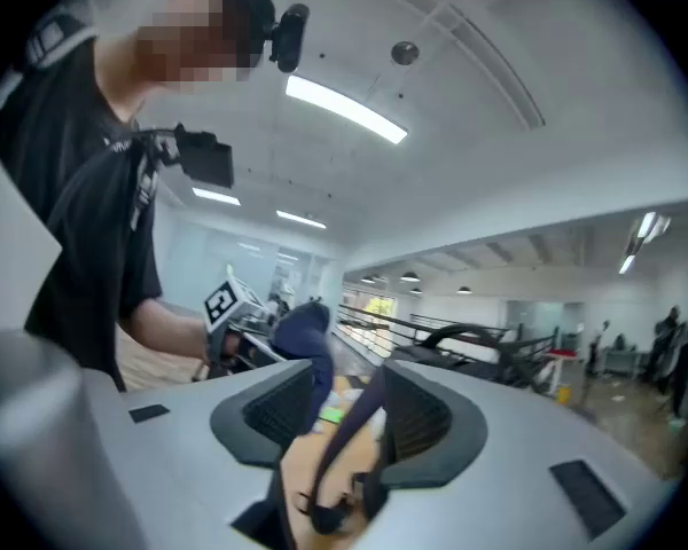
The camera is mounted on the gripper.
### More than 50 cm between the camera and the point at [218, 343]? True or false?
false

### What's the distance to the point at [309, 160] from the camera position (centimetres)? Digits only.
297.3

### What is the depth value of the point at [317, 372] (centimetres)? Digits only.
18.7

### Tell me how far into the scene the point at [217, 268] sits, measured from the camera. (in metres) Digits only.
4.144

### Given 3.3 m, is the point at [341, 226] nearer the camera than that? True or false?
false

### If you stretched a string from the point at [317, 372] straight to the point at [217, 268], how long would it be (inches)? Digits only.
206.5

